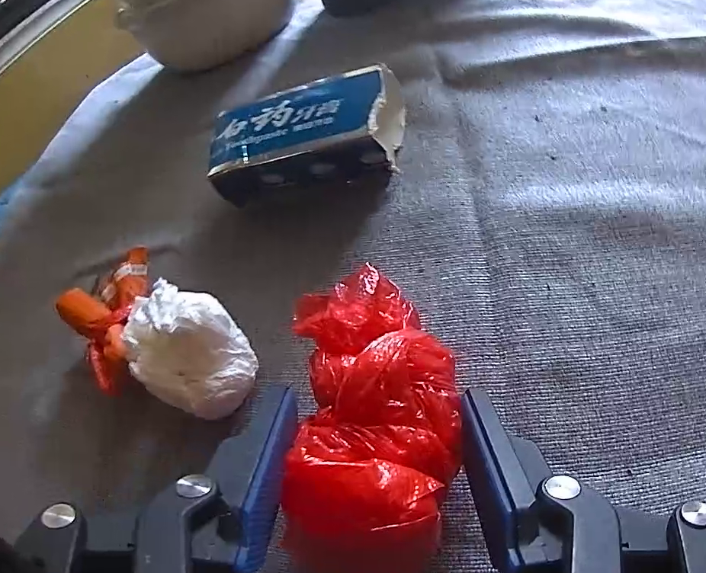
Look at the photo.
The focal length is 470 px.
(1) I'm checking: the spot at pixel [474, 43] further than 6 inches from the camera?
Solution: Yes
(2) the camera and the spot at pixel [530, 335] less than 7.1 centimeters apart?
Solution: No
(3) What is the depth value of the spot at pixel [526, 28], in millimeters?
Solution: Around 262 millimeters
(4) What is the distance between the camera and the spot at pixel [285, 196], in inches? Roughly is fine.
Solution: Around 9 inches
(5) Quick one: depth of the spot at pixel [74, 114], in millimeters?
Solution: Around 415 millimeters
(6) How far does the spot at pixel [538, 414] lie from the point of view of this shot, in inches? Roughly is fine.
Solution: Around 5 inches
